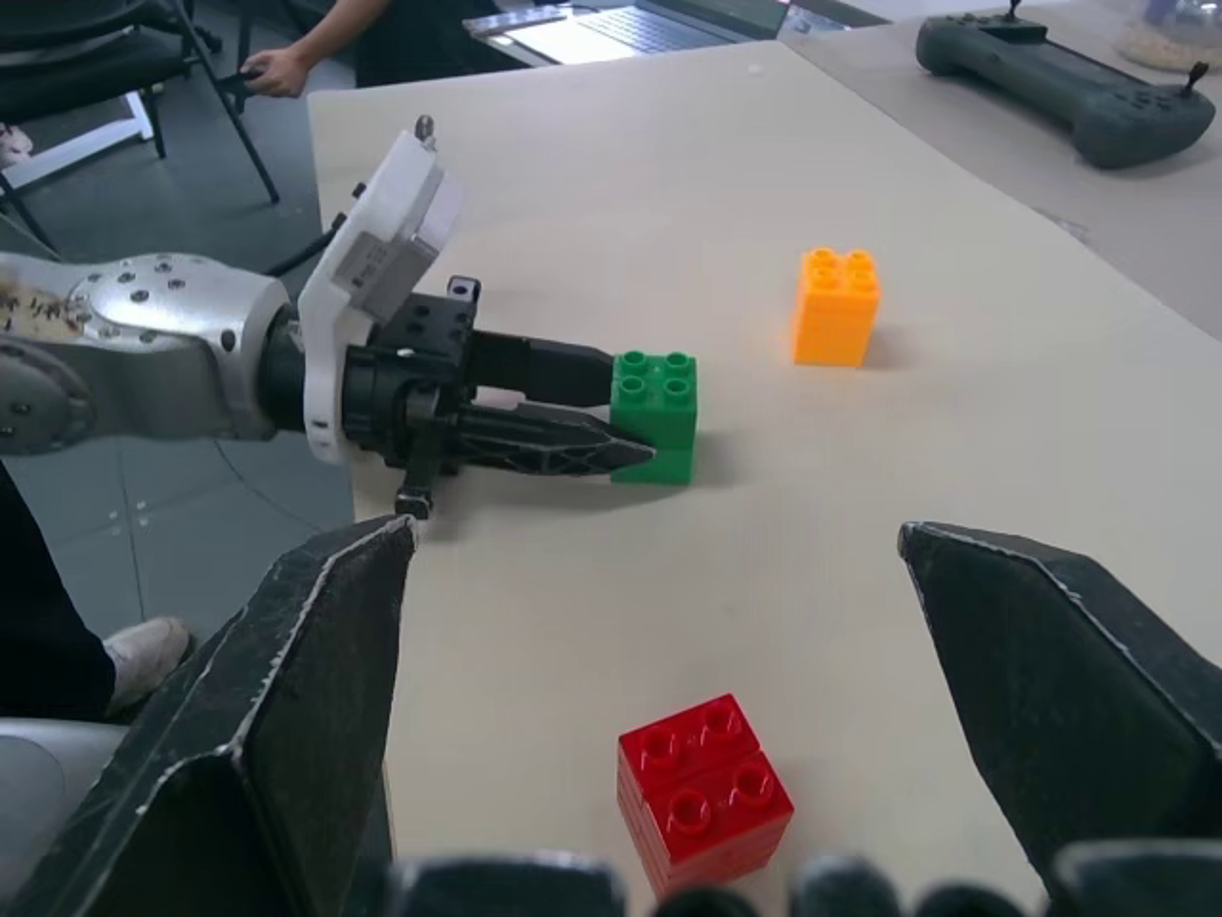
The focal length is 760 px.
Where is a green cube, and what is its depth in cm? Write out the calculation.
Pixel: (652, 386)
Edge pixels: (653, 356), (653, 482)
Apparent span = 482 - 356 = 126 px
True span ≈ 4.7 cm
Distance = focal length · true span / apparent span = 760 · 4.7 / 126 = 28.3 cm
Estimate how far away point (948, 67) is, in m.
0.580
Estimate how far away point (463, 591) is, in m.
0.255
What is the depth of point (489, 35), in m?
1.128
